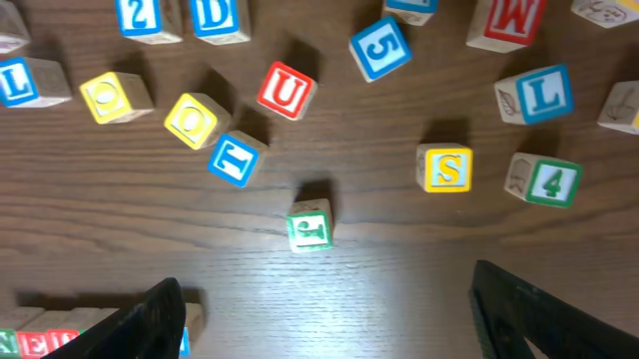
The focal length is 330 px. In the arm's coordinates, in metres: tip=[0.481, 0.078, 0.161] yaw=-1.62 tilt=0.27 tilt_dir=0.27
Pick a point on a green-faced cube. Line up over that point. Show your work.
Green-faced cube: pixel (310, 218)
Spot straight below the gripper: (335, 185)
Offset right in the image ≈ -0.017 m
Offset up in the image ≈ -0.020 m
Image right, in the arm's axes = (cos(yaw), sin(yaw)) = (cos(-1.62), sin(-1.62)) = (-0.049, -0.999)
Image up, in the arm's axes = (-sin(yaw), cos(yaw)) = (0.999, -0.049)
Move = offset right · image right + offset up · image up = -0.017 · (-0.049, -0.999) + (-0.020) · (0.999, -0.049) = (-0.019, 0.018) m
Goal = tip + move = (0.481, 0.078) + (-0.019, 0.018) = (0.462, 0.096) m
Length of the move = √((-0.019)² + 0.018²) = 0.026 m
Lined up to begin with (within 0.02 m)? 0.026 ≥ 0.02, so no
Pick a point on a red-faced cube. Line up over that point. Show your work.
Red-faced cube: pixel (290, 88)
Spot straight below the gripper: (335, 185)
Offset right in the image ≈ -0.031 m
Offset up in the image ≈ 0.073 m
Image right, in the arm's axes = (cos(yaw), sin(yaw)) = (cos(-1.62), sin(-1.62)) = (-0.049, -0.999)
Image up, in the arm's axes = (-sin(yaw), cos(yaw)) = (0.999, -0.049)
Move = offset right · image right + offset up · image up = -0.031 · (-0.049, -0.999) + 0.073 · (0.999, -0.049) = (0.074, 0.027) m
Goal = tip + move = (0.481, 0.078) + (0.074, 0.027) = (0.555, 0.105) m
Length of the move = √(0.074² + 0.027²) = 0.079 m
Lined up to begin with (within 0.02 m)? 0.079 ≥ 0.02, so no
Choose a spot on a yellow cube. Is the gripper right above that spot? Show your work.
Yellow cube: pixel (116, 96)
Spot straight below the gripper: (335, 185)
Offset right in the image ≈ -0.156 m
Offset up in the image ≈ 0.067 m
Image right, in the arm's axes = (cos(yaw), sin(yaw)) = (cos(-1.62), sin(-1.62)) = (-0.049, -0.999)
Image up, in the arm's axes = (-sin(yaw), cos(yaw)) = (0.999, -0.049)
Move = offset right · image right + offset up · image up = -0.156 · (-0.049, -0.999) + 0.067 · (0.999, -0.049) = (0.075, 0.153) m
Goal = tip + move = (0.481, 0.078) + (0.075, 0.153) = (0.556, 0.231) m
Length of the move = √(0.075² + 0.153²) = 0.170 m
Lined up (within 0.02 m)? 0.170 ≥ 0.02, so no
